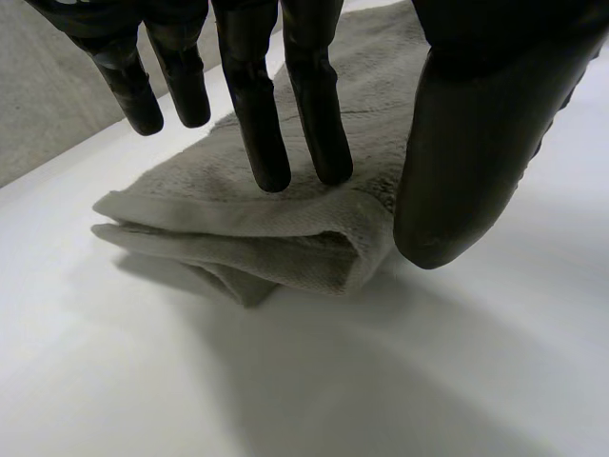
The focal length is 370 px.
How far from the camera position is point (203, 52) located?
0.737 meters

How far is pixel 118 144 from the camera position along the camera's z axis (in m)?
0.548

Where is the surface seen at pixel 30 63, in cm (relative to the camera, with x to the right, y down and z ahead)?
(-42.9, -26.3, 57.8)

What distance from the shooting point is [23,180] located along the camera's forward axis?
576mm

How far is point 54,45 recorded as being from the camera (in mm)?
590

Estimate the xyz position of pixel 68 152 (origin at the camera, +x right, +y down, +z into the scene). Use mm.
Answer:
(-398, -132, 620)

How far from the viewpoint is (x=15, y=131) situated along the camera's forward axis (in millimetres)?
589

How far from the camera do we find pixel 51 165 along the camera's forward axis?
0.591 meters

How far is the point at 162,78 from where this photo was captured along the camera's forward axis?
702mm

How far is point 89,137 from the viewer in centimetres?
65.6

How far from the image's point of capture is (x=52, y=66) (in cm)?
59.6
